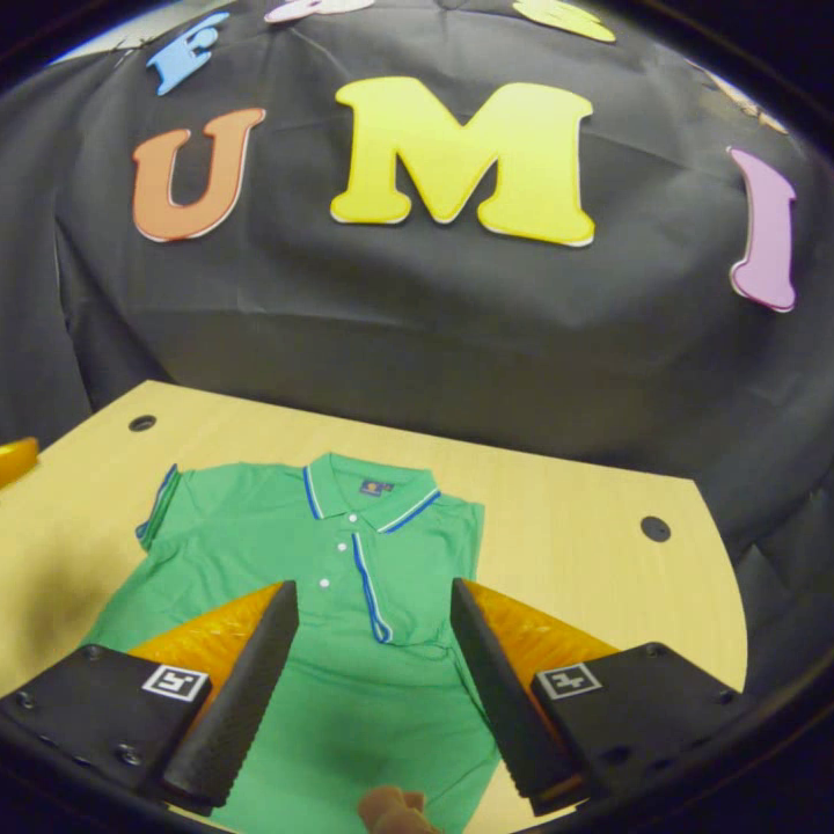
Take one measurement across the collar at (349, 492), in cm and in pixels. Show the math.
Physical size ≈ 16.1 cm
Edges: (303, 484), (427, 506)
Size in pixels = sqrt((427 - 303)^2 + (506 - 484)^2) = 126 px
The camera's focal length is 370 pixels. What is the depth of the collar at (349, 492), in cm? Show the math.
Depth = focal length * physical size / size in pixels = 370 * 16.1 / 126 = 47.3 cm
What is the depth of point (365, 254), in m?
0.476
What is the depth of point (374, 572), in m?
0.359
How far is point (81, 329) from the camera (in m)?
0.699
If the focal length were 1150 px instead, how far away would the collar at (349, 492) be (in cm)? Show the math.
Depth = focal length * physical size / size in pixels = 1150 * 16.1 / 126 = 146.9 cm
